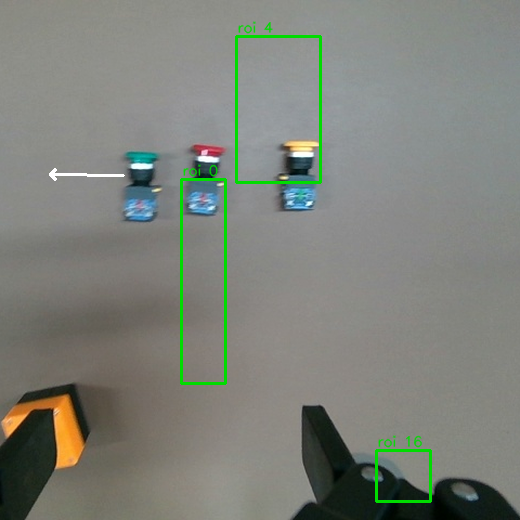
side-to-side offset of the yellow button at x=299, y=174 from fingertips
It comes to 12.1cm to the right.
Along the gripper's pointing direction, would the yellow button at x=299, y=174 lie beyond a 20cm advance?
Yes.
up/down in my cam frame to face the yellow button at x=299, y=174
Looks like up.
